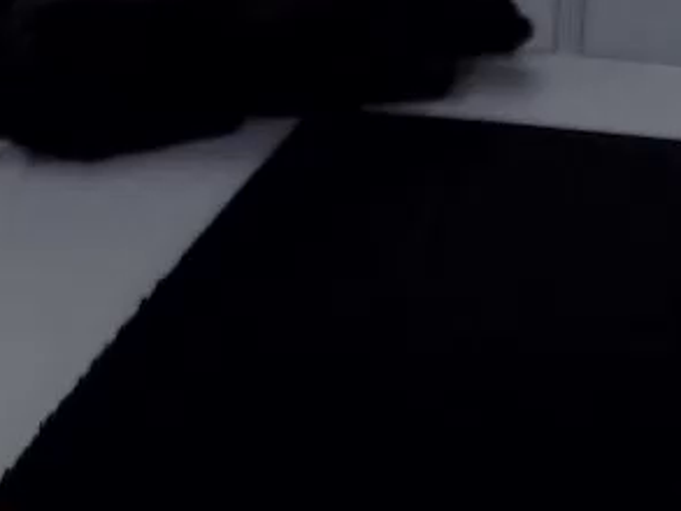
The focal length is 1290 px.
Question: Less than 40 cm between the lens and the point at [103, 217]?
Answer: no

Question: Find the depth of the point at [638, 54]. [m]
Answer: 3.512 m

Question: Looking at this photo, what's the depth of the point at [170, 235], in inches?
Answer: 29.4 in

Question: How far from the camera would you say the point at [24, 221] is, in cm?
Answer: 77.3 cm

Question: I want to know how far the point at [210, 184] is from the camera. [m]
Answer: 0.826 m

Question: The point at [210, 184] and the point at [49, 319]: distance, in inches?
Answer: 8.0 in

